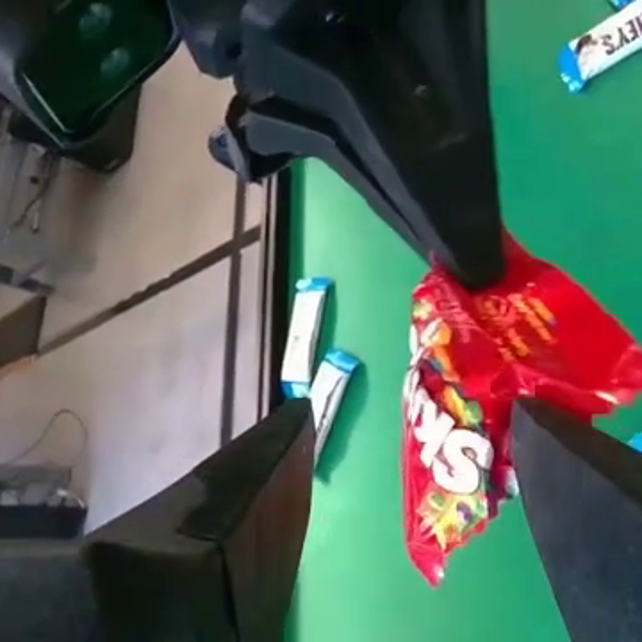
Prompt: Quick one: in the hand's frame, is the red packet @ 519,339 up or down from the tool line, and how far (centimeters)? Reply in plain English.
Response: Should be 1 cm up.

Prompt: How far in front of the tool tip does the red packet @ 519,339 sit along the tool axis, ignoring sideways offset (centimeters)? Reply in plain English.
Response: Looks like 2 cm.

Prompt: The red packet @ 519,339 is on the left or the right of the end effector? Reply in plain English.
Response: I'm going with right.

